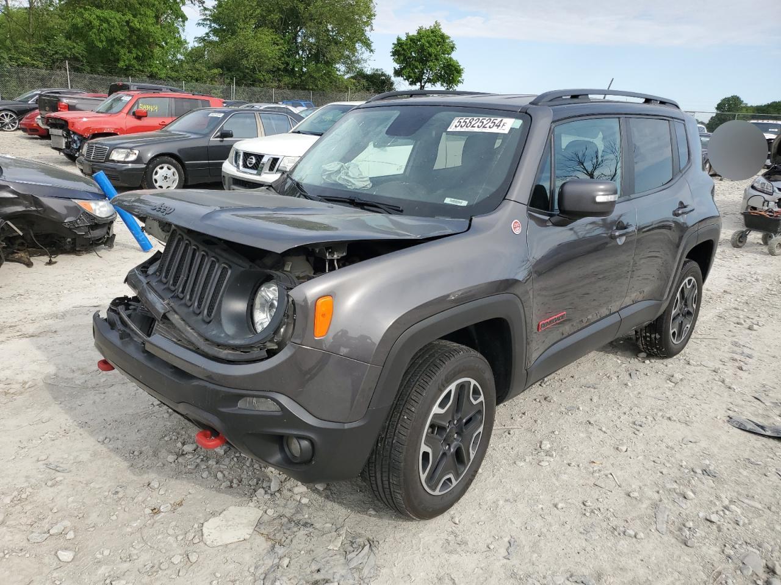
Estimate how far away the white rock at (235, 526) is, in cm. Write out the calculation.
Opposite edges: (201, 528), (262, 514)
Actual span: about 27.4 cm
Span in pixels = sqrt((262 - 201)^2 + (528 - 514)^2) = 63 px
Focal length: about 620 px
Depth = focal length * actual span / span in pixels = 620 * 27.4 / 63 = 269.7 cm
